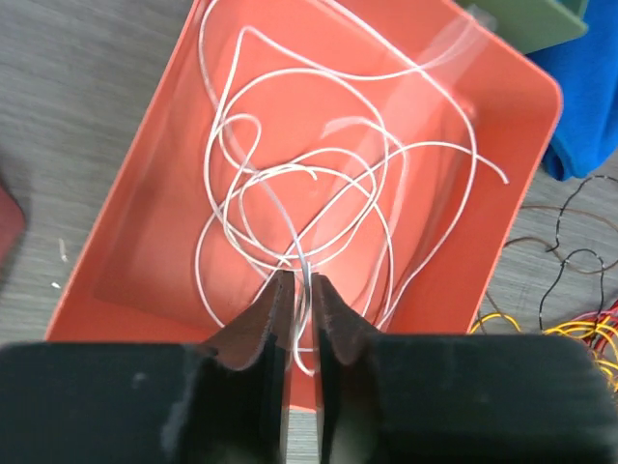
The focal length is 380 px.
**whats closer to the camera the surface at [467, 242] or the surface at [144, 211]**
Pretty sure it's the surface at [144, 211].

**Which is nearest the camera out of the surface at [256, 446] and the surface at [130, 325]?**
The surface at [256, 446] is closer.

**Quick one: depth of the surface at [177, 187]? (Unit: cm) Roughly is fine.**
Maybe 19 cm.

**What's the z-distance of the surface at [170, 275] from the camera? (Unit: cm) Roughly is fine.**
Approximately 20 cm.

**Let me know the depth of the surface at [5, 275]. (Unit: cm) Roughly is fine.**
The surface at [5, 275] sits about 18 cm away.

